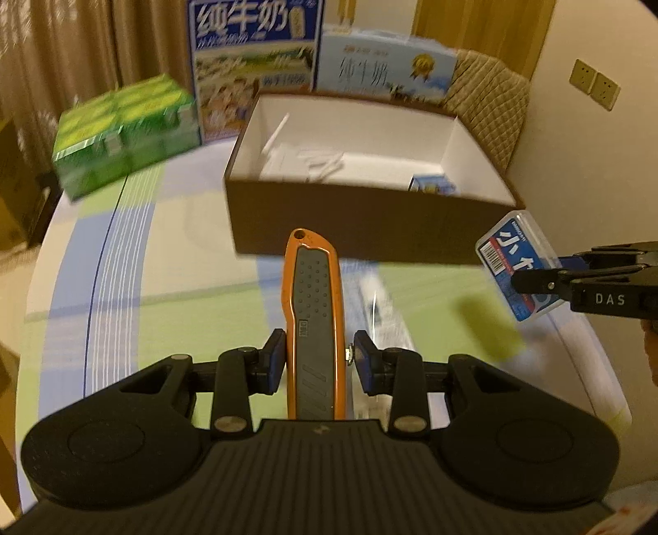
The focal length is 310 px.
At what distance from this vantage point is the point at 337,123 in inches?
17.38

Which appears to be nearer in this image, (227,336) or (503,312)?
(227,336)

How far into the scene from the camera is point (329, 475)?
1.76 inches

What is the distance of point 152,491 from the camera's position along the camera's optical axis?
3.5 cm

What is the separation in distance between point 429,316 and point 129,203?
42.5 centimetres

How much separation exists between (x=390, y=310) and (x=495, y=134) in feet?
2.369

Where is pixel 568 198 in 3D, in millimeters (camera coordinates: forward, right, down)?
(682, 732, -192)

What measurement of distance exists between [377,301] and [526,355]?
19.7 centimetres

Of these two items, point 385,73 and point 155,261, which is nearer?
point 155,261

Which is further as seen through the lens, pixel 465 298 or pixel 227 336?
pixel 465 298

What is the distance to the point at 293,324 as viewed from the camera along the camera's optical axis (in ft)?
0.462

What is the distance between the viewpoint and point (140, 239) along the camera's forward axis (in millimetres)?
339

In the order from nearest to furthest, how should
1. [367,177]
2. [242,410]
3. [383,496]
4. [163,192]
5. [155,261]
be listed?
[383,496]
[242,410]
[155,261]
[163,192]
[367,177]

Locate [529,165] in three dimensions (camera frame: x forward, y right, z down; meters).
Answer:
(0.786, 0.661, -0.315)

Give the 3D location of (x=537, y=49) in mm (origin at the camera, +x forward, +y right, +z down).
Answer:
(569, 641, -639)

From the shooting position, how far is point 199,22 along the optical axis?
0.306m

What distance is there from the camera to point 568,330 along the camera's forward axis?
1.017 feet

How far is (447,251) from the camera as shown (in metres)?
0.342

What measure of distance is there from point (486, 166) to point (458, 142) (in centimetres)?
9.1

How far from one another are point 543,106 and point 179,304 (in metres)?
1.037

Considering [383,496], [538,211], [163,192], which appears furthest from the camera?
[538,211]

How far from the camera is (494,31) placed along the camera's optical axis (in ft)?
1.704

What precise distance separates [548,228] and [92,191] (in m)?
1.159
